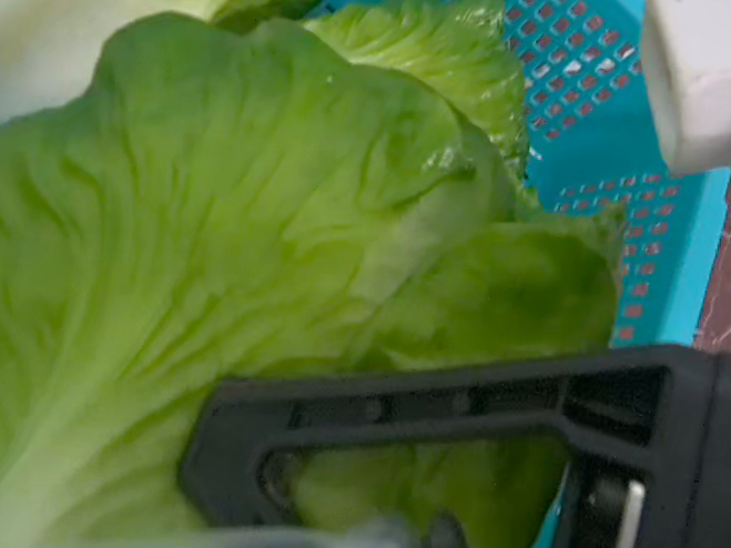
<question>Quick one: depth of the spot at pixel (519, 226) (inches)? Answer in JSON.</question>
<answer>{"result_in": 5.0}</answer>
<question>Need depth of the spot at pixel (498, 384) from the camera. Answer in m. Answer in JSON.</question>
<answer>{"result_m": 0.113}</answer>
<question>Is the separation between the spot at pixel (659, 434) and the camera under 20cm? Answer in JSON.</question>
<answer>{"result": true}</answer>
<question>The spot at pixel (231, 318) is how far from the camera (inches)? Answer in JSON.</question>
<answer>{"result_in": 5.4}</answer>
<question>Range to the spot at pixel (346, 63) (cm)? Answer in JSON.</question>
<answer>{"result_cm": 14.3}</answer>
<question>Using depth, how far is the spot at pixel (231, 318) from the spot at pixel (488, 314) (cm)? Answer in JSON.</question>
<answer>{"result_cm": 4.5}</answer>
